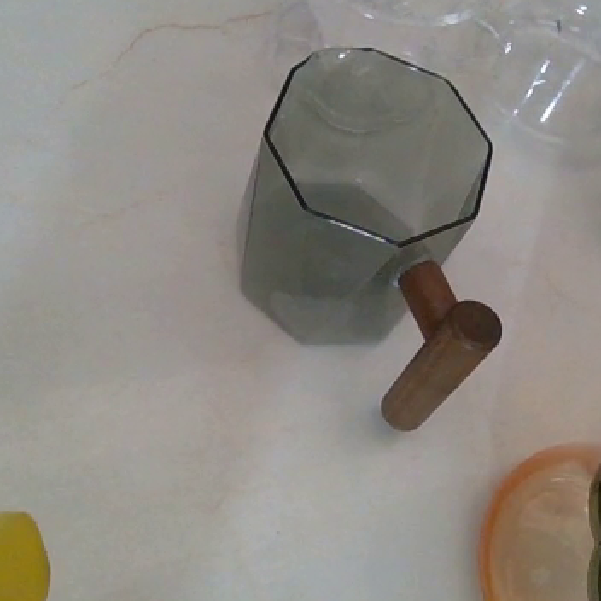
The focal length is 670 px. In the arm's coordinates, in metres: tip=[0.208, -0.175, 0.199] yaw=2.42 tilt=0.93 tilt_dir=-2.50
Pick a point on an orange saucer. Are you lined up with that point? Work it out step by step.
Orange saucer: at (550, 545)
Spot straight below the gripper: (248, 596)
Gap right in the image ≈ 0.126 m
Gap up in the image ≈ 0.020 m
Image right, in the arm's axes = (cos(yaw), sin(yaw)) = (cos(2.42), sin(2.42)) = (-0.751, 0.661)
Image up, in the arm's axes = (-sin(yaw), cos(yaw)) = (-0.661, -0.751)
Move = gap right · image right + gap up · image up = 0.126 · (-0.751, 0.661) + 0.020 · (-0.661, -0.751) = (-0.108, 0.068) m
Target = tip + move = (0.208, -0.175) + (-0.108, 0.068) = (0.100, -0.107) m
Distance to move = √((-0.108)² + 0.068²) = 0.128 m
Lined up (within 0.02 m)? 0.128 ≥ 0.02, so no
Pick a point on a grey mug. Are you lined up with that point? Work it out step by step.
Grey mug: at (361, 195)
Spot straight below the gripper: (248, 596)
Gap right in the image ≈ 0.042 m
Gap up in the image ≈ 0.184 m
Image right, in the arm's axes = (cos(yaw), sin(yaw)) = (cos(2.42), sin(2.42)) = (-0.751, 0.661)
Image up, in the arm's axes = (-sin(yaw), cos(yaw)) = (-0.661, -0.751)
Move = gap right · image right + gap up · image up = 0.042 · (-0.751, 0.661) + 0.184 · (-0.661, -0.751) = (-0.153, -0.110) m
Target = tip + move = (0.208, -0.175) + (-0.153, -0.110) = (0.055, -0.285) m
Distance to move = √((-0.153)² + (-0.110)²) = 0.188 m
Lined up (within 0.02 m)? 0.188 ≥ 0.02, so no
